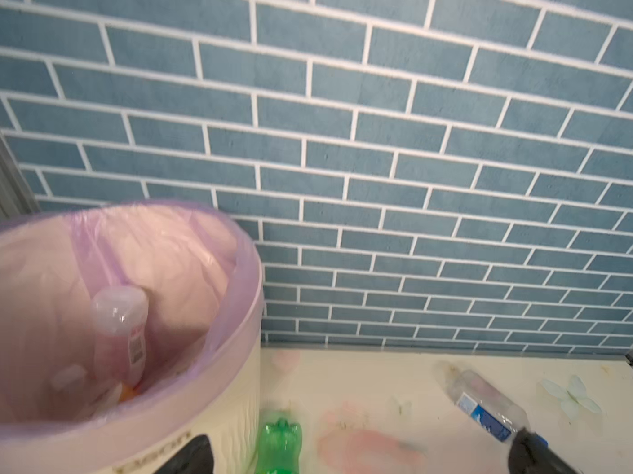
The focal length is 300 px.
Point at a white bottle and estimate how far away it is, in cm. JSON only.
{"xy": [120, 303], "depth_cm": 37.2}
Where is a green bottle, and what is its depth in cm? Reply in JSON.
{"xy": [279, 447], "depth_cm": 42.1}
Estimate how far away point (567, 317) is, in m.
0.659
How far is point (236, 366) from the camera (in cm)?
24.9
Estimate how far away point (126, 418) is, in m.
0.193
